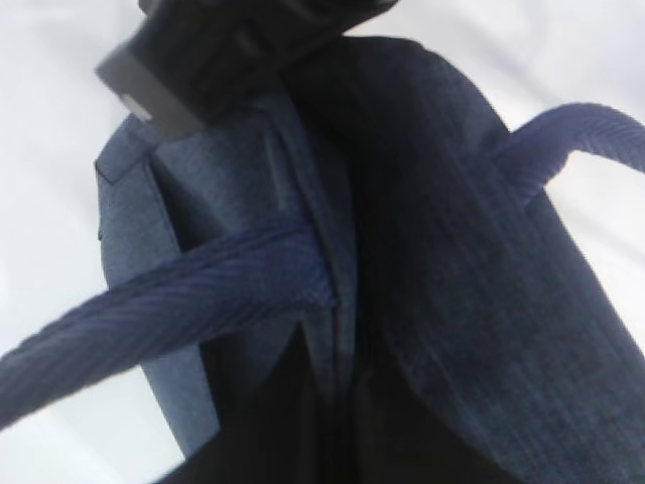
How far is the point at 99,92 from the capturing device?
264 millimetres

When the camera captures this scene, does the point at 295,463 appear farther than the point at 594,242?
No

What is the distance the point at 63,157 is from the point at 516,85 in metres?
0.257

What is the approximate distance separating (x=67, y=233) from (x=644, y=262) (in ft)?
1.098

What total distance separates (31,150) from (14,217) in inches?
1.39

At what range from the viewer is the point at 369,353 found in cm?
9.8

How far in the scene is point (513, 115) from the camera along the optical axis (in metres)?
0.297

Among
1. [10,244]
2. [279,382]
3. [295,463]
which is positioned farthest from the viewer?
[10,244]

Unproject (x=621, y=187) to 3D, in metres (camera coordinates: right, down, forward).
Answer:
(0.183, -0.024, 0.306)

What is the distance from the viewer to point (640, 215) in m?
0.308

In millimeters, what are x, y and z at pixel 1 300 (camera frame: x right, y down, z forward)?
(-163, 38, 254)

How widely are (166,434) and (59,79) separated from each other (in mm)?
194

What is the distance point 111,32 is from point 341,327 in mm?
239

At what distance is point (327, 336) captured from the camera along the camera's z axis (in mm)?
98

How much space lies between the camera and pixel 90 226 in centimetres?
26.2

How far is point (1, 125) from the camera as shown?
0.257 meters

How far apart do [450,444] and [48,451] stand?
257mm

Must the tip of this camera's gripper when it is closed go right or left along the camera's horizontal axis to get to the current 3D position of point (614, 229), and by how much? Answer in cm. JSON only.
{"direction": "right", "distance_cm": 17.5}

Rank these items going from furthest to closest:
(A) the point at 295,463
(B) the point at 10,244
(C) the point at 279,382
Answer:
(B) the point at 10,244
(C) the point at 279,382
(A) the point at 295,463

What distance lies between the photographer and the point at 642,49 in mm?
311

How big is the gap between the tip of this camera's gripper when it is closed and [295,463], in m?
0.056

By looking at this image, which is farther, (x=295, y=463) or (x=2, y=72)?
(x=2, y=72)

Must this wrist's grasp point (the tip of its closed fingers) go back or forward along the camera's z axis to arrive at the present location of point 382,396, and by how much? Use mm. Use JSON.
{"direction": "back", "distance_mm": 38}

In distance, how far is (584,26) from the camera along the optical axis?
306mm

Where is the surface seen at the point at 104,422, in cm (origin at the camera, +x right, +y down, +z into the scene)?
(-11.3, 10.2, 25.9)

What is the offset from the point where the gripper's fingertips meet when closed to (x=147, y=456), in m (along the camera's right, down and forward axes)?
(-0.094, 0.089, 0.141)
